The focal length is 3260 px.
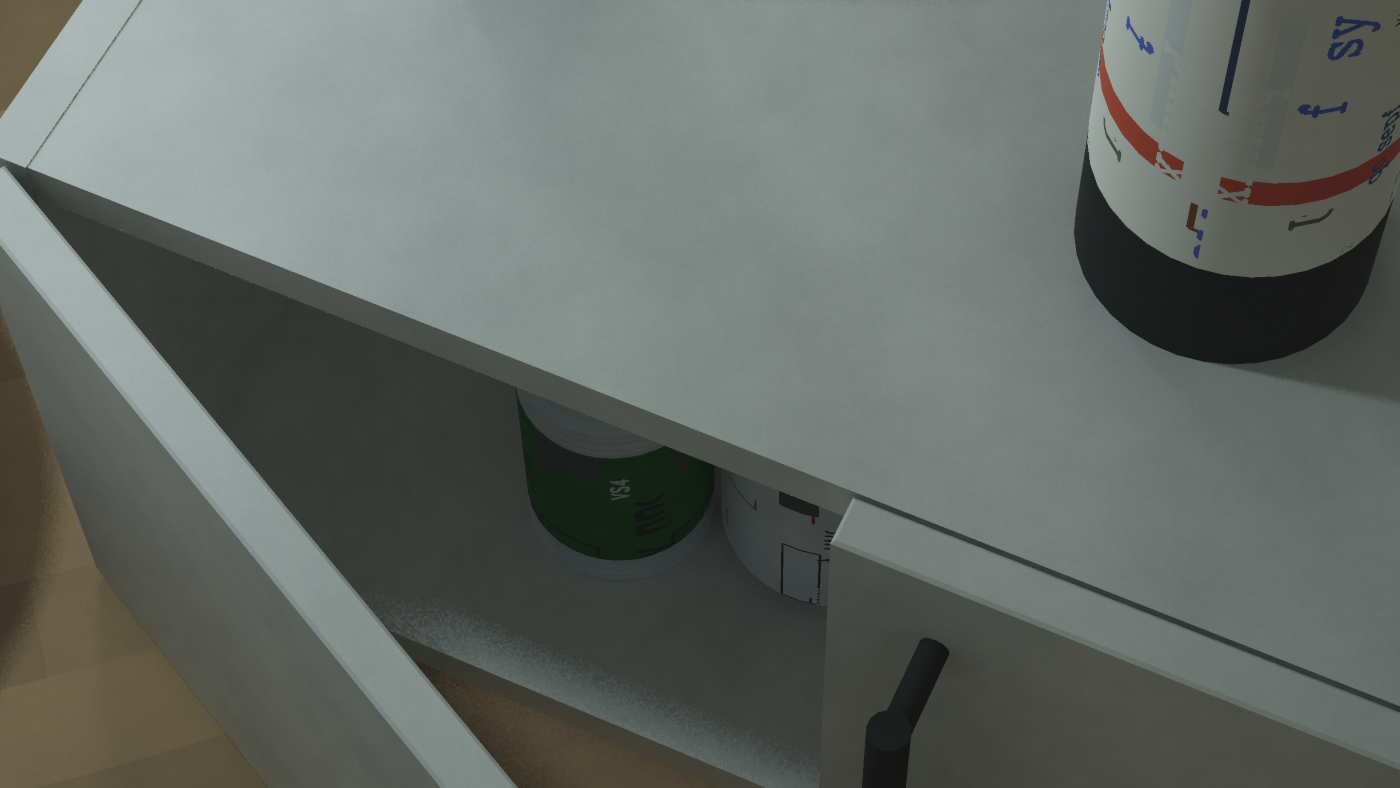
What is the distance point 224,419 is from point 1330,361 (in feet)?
1.252

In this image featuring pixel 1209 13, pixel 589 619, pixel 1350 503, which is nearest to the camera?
pixel 1209 13

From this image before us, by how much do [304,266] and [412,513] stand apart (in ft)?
0.659

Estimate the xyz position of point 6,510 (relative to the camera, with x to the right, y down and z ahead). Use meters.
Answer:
(-0.220, 0.037, 1.035)

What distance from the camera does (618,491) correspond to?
953mm

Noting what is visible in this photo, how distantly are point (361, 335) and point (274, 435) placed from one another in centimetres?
4.5

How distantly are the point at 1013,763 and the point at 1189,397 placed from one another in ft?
0.359

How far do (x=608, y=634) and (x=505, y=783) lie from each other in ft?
0.790

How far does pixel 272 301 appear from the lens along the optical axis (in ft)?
3.421

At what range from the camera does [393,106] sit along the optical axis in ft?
2.799

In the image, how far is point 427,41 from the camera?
864mm

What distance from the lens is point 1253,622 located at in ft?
2.535

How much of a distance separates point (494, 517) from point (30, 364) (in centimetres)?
17.2

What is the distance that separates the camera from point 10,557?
1.026m

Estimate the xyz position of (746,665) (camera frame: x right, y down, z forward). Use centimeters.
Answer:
(1.4, 8.2, 98.8)

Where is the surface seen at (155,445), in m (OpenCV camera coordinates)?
(-0.136, 0.013, 0.811)

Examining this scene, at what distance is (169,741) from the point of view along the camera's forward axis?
39.08 inches

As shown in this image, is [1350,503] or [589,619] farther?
[589,619]

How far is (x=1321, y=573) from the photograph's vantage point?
0.779 metres

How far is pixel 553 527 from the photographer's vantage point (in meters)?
0.988

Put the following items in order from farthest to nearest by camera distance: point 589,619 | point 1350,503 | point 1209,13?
point 589,619
point 1350,503
point 1209,13

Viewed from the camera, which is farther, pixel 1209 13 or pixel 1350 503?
pixel 1350 503
